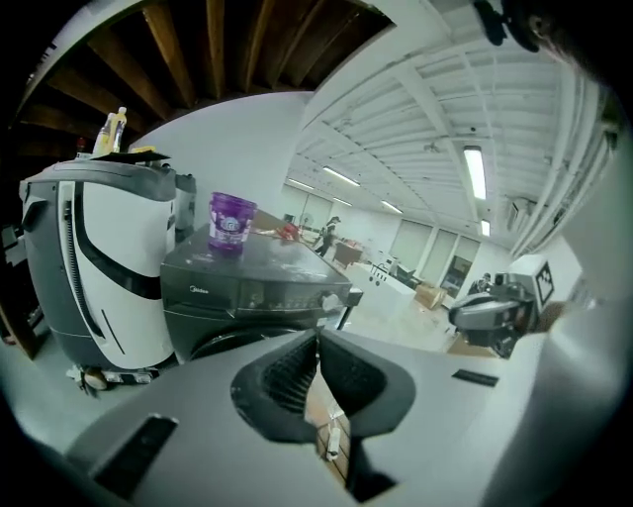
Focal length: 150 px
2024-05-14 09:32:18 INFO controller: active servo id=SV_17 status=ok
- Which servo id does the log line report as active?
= The log line reports SV_17 as the active servo id.
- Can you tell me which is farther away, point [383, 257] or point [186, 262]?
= point [383, 257]
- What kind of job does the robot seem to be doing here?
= Possibly a laundry task
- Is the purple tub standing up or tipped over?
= The purple tub is standing upright.
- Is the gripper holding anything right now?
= No, the gripper doesn't appear to be holding anything.
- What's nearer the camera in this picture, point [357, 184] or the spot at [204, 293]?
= spot at [204, 293]
